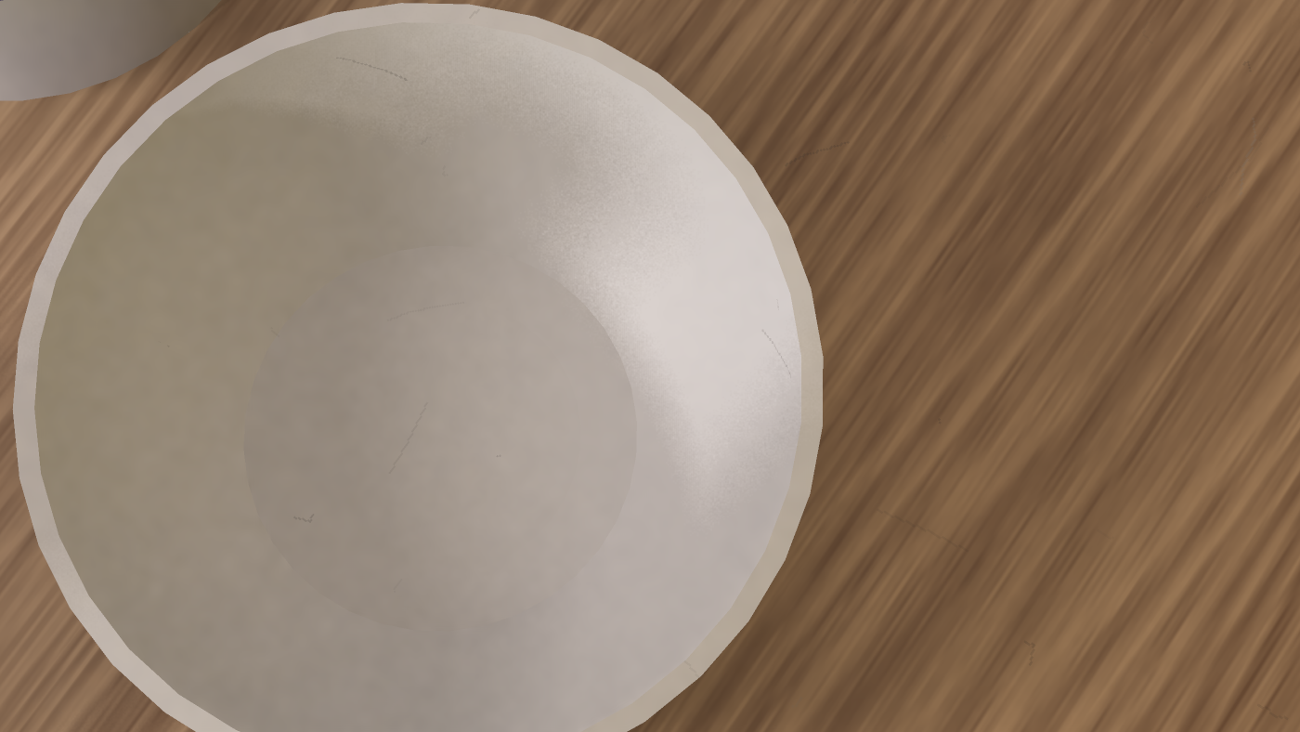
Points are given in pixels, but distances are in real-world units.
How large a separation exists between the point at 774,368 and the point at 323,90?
3.11 inches

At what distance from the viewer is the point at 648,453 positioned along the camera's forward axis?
0.370 meters

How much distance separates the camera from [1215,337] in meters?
0.380

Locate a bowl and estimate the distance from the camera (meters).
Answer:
(419, 385), 0.374 meters

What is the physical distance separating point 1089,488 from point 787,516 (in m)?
0.064

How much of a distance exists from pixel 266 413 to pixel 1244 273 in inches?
6.10

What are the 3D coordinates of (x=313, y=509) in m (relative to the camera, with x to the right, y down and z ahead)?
(-0.051, 0.022, 0.370)

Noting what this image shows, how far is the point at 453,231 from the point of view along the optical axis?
378 millimetres

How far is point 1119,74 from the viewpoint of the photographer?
0.390m

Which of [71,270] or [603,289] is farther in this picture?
[603,289]

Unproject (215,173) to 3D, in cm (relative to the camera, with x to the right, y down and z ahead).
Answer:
(-6.5, -2.9, 36.2)

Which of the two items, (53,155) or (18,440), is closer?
(18,440)

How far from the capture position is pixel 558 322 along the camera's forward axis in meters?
0.376

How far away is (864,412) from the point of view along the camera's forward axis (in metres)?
0.377

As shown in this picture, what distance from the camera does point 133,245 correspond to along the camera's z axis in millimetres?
356

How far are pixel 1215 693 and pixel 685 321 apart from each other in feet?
0.322

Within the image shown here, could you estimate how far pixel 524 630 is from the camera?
0.363 metres
